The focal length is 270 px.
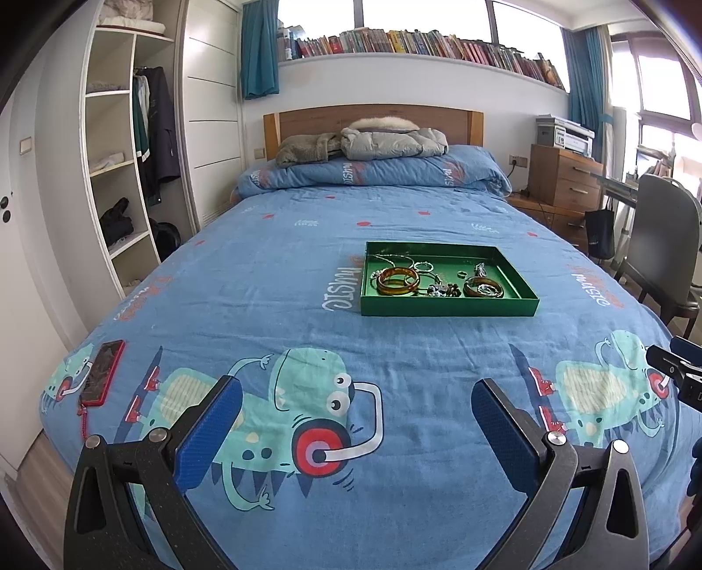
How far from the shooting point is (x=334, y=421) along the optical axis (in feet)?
0.896

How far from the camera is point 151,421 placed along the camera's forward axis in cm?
25.4

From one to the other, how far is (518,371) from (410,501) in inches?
8.40

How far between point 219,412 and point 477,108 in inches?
85.34

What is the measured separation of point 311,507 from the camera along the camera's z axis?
0.628ft

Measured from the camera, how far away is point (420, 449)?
239 millimetres

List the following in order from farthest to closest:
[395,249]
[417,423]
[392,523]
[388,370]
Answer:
[395,249], [388,370], [417,423], [392,523]

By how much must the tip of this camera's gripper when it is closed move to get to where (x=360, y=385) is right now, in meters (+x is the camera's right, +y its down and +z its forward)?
(0.005, 0.068, 0.180)

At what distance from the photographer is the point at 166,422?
25.6cm

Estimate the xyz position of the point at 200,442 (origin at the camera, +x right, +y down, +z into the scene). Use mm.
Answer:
(-52, 48, 70)

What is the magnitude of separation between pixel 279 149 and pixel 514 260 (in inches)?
54.42

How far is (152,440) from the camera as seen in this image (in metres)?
0.058

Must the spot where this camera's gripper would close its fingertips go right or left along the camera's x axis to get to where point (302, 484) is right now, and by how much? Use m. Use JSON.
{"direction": "left", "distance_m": 0.052}

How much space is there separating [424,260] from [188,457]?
0.549 meters

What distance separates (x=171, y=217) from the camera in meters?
1.305

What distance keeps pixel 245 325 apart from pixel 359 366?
0.200 meters

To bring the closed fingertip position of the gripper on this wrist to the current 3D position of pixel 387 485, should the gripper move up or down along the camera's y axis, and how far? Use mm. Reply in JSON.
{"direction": "down", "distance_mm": 141}

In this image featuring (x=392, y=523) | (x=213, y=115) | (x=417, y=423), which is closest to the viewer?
(x=392, y=523)

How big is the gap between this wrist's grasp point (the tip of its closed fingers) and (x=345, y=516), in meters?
0.171

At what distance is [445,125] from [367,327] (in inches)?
69.82

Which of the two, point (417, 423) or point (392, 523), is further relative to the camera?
point (417, 423)

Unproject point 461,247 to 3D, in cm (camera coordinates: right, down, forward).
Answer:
(23.1, -11.4, 55.8)

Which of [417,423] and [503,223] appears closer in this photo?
[417,423]

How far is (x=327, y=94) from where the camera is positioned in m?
1.489

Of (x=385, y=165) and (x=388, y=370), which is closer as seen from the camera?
(x=388, y=370)

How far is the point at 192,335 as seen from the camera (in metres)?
0.392

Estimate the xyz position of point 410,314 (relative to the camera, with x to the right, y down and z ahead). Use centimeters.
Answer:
(8.1, 2.4, 40.2)
